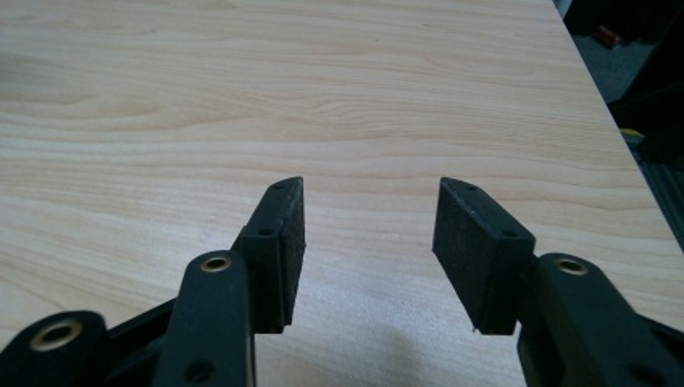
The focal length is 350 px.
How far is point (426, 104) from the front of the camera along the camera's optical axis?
0.218 m

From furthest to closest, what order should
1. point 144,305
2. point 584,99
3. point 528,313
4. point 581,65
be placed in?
point 581,65 → point 584,99 → point 144,305 → point 528,313

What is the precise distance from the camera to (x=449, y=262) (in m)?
0.091

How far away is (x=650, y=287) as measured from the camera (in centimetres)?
13.6

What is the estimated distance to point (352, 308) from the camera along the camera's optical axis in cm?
13.0

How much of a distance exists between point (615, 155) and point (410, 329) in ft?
0.514

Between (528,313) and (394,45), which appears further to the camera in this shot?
(394,45)

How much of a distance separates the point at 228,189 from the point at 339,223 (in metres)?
0.058

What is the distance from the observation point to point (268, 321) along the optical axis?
0.243 feet

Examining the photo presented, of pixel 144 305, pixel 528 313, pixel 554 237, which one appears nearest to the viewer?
pixel 528 313

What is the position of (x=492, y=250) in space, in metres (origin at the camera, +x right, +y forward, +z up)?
(0.031, 0.069, -0.011)

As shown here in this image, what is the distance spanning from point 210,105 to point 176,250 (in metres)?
0.106

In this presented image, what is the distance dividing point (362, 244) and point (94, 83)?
21.7 cm

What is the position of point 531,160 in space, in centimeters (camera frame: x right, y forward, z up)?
(10.3, 18.5, 1.8)

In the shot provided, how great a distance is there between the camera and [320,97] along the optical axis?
0.222m

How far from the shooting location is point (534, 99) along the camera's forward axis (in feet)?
0.730

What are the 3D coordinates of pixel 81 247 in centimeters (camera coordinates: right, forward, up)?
(-10.9, 14.7, -2.3)

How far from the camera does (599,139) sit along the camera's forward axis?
0.645 feet

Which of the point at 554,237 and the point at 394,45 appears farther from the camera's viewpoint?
the point at 394,45

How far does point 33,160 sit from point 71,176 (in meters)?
0.029

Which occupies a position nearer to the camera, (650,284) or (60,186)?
(650,284)

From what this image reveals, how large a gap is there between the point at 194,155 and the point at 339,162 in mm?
77

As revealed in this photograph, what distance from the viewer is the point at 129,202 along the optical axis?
0.536ft
